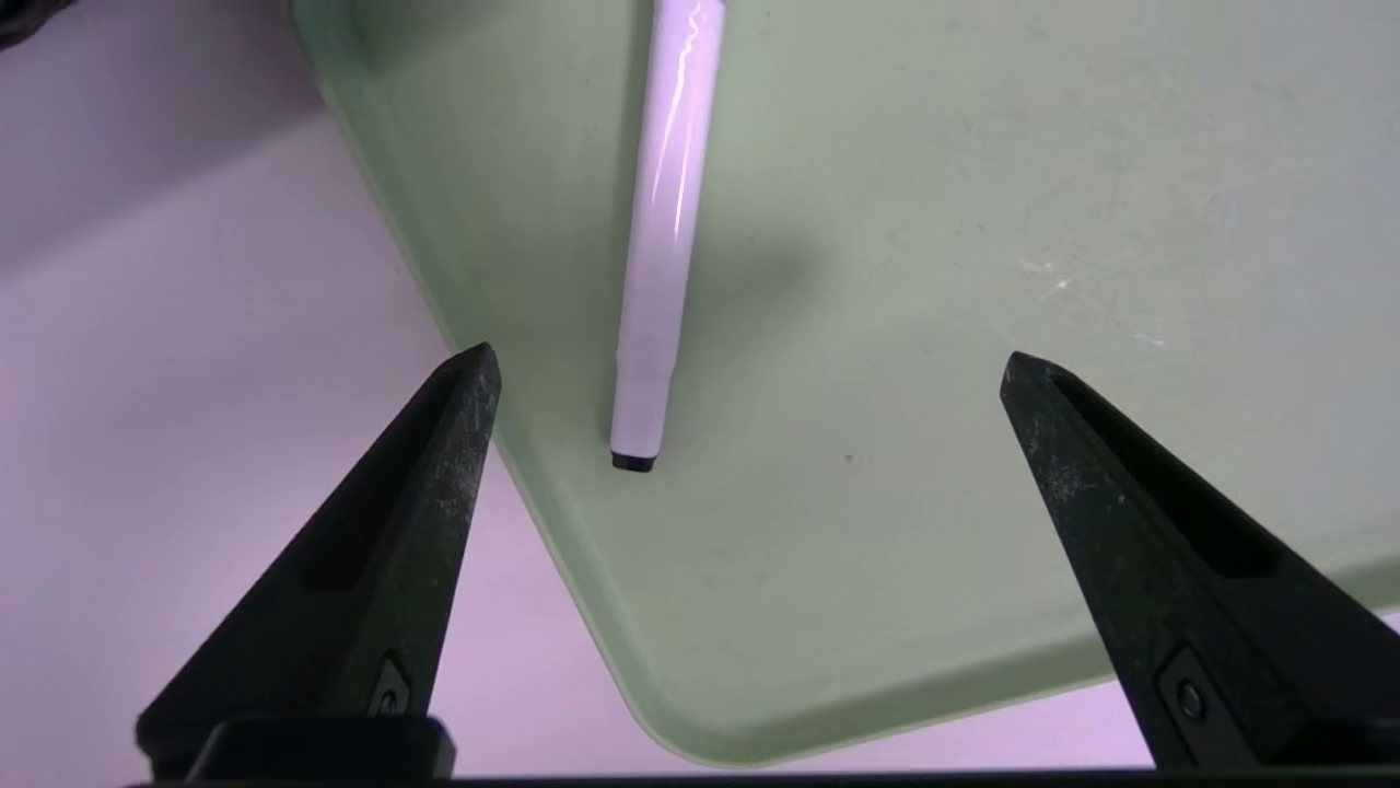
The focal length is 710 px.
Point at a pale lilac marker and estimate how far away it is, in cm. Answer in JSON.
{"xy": [692, 83], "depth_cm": 16.2}
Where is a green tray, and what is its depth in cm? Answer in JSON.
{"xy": [1072, 182], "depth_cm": 17.5}
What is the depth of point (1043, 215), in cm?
17.8
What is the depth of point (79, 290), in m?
0.207
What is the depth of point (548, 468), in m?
0.210
